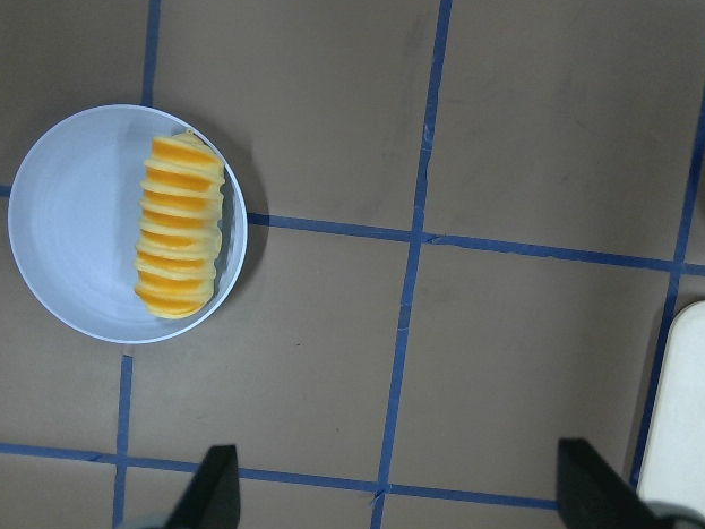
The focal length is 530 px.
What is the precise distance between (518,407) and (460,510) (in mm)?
115

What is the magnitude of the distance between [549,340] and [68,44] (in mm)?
495

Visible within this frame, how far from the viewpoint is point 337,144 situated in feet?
1.502

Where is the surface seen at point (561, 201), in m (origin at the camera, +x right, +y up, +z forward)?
(0.185, 0.056, 0.464)

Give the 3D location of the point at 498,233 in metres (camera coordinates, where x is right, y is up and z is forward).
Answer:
(0.130, 0.027, 0.468)

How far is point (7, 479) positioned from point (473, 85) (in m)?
0.561

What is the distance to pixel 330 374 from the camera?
0.484 m

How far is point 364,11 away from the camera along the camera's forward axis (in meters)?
0.443

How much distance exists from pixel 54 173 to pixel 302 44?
0.784ft

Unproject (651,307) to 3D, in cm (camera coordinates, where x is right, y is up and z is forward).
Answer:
(27.2, -3.9, 47.7)

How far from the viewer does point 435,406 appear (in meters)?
0.488

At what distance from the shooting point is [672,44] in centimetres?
44.7

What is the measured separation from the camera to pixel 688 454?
493mm

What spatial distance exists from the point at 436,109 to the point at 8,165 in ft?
1.240

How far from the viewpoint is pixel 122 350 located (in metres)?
0.483

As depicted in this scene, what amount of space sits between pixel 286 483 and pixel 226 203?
0.267 meters

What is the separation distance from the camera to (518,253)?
18.52 inches

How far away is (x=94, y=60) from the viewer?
1.476 ft

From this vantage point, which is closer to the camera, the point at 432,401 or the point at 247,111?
the point at 247,111
